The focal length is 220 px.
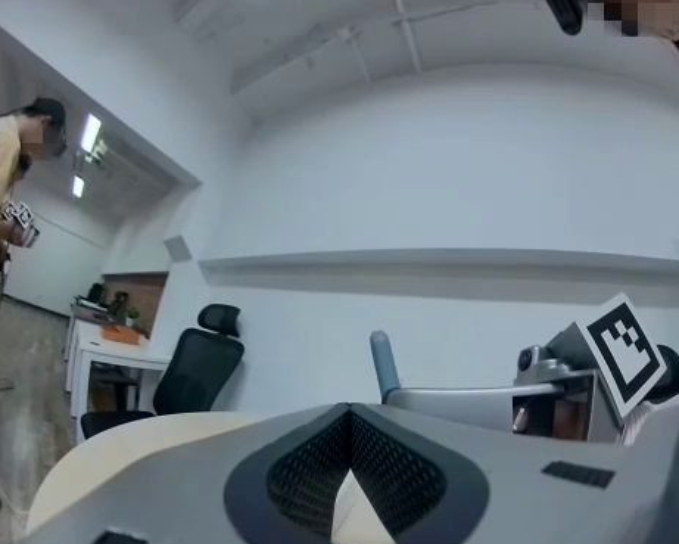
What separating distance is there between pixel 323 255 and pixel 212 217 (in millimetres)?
1298

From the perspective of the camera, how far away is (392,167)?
1110 mm

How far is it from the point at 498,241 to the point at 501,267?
15.4 centimetres

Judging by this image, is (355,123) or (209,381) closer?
(209,381)

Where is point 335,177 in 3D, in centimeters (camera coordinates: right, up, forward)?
(-2.8, 55.5, 126.4)

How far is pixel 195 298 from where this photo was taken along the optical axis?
1.608 m

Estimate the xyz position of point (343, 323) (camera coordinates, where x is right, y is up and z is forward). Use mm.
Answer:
(20, -247, 1041)

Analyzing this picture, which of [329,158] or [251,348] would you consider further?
[329,158]

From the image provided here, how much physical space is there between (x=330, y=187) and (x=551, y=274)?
1.176 m

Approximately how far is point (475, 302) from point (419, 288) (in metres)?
0.248

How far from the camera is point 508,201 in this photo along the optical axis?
772 millimetres

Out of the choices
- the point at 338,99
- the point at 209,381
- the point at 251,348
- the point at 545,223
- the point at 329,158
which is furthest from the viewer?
the point at 338,99

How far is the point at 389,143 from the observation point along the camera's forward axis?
1198mm

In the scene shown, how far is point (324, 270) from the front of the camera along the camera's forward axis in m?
1.214

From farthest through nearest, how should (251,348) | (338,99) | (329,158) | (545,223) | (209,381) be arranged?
(338,99) > (329,158) > (251,348) > (209,381) > (545,223)

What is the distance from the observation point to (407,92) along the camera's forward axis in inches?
53.97

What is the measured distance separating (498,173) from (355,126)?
3.296 ft

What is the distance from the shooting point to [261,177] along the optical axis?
1659 mm

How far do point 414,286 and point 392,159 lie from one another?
0.702 m

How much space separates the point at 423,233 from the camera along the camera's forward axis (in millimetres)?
879

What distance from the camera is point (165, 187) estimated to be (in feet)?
10.108

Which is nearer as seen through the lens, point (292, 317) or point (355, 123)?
point (292, 317)

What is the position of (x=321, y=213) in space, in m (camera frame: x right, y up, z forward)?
(-0.096, 0.319, 1.184)
